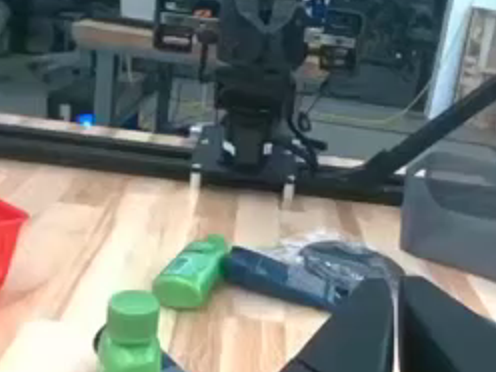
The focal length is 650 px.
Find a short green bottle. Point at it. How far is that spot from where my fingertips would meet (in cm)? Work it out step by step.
Where the fingertips would meet: at (400, 305), depth: about 11.0 cm
Short green bottle: at (129, 355), depth: about 29.2 cm
Forward = object depth - fingertip depth = 29.2 - 11.0 = 18.2 cm
Right of the fingertips: about -10.6 cm
Down from the fingertips: about 5.5 cm
Straight-line distance = sqrt(forward^2 + right^2 + down^2) = sqrt(18.2^2 + (-10.6)^2 + 5.5^2) = 21.8 cm
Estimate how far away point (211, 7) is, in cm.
59.1
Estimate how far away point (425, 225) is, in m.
0.633
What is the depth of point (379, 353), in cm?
7.6
